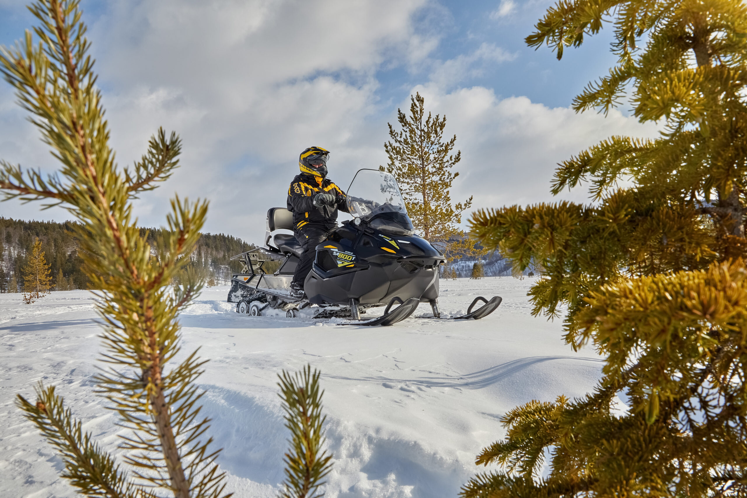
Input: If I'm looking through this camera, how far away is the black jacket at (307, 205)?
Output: roughly 381.2 cm
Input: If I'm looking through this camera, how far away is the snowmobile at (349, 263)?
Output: roughly 357.6 cm
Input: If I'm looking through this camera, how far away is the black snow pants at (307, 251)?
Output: roughly 397.8 cm
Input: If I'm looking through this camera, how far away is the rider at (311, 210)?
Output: roughly 388.8 cm
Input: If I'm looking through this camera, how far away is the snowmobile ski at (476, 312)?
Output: roughly 337.1 cm
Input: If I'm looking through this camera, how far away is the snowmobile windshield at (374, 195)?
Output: roughly 392.4 cm
